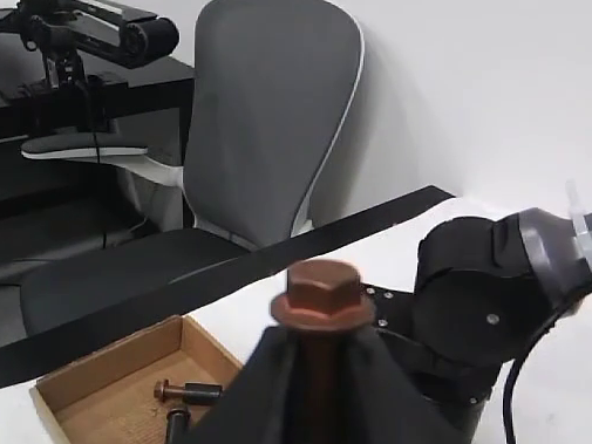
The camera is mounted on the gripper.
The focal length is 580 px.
**Question:** What's the depth of the copper bolt near (315, 298) in this frame? Answer in a sentence.
**Answer:** The copper bolt near (315, 298) sits about 10.0 cm away.

**Question:** Find the depth of the spot at (102, 300). Tell me briefly.
**Answer:** 113.5 cm or so.

**Question:** From this vantage point, how far off is the spot at (494, 264)? Tell me briefly.
**Answer:** Somewhere near 31.5 cm.

**Question:** which one closer to camera, the spot at (4, 80) or the spot at (508, 149)? Answer in a sentence.
**Answer:** I'd say the spot at (508, 149).

**Question:** From the viewpoint of this shot, is the spot at (104, 121) under 92 cm away?
**Answer:** No.

